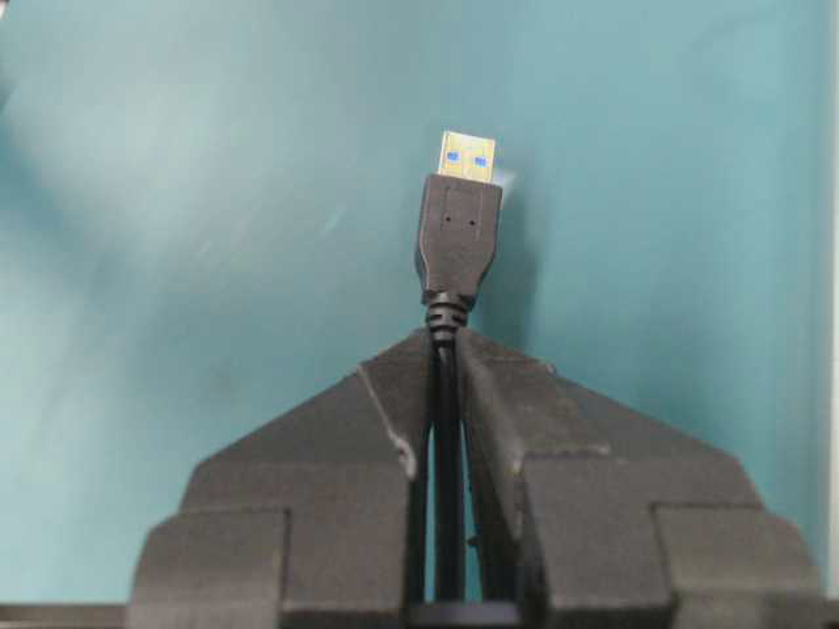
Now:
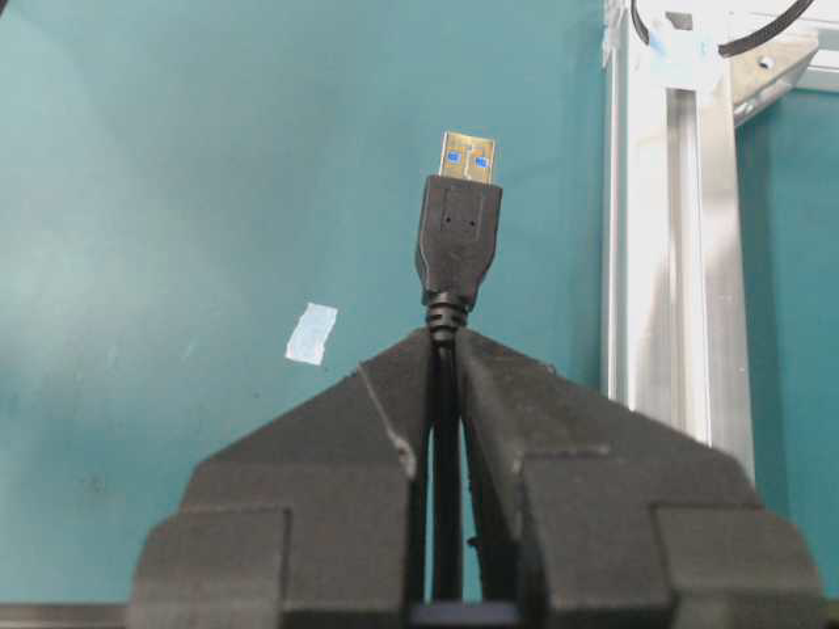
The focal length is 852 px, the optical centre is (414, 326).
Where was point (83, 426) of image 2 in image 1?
[198, 305]
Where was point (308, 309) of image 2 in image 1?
hidden
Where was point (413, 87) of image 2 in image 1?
out of view
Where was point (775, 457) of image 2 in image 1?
out of view
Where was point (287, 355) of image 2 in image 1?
hidden
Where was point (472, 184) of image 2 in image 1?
moved
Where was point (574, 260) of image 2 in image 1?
[781, 125]
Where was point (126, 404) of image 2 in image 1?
[248, 280]
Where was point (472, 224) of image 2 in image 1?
moved
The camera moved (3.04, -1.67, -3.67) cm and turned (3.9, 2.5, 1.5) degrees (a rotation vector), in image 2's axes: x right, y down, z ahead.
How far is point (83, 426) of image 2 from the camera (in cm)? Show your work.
Match in image 1: (198, 305)
Lens distortion: small
With the camera's turn undone = (198, 305) rotated by (-3.9, -2.5, -1.5) degrees = (158, 369)
Shift in x = 158 - 83 = 75 px
Pixels from centre = 158 - 414 = -256 px
Depth = (focal length × move right - pixels from centre × move ahead) / shift = (852 × 3.04 - (-256) × (-3.67)) / 75 = (2590.08 - 939.52) / 75 = 1650.56 / 75 = 22.0 cm
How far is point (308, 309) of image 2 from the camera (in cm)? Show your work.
Match in image 1: hidden, so can't triangulate
Depth ≈ 23.5 cm
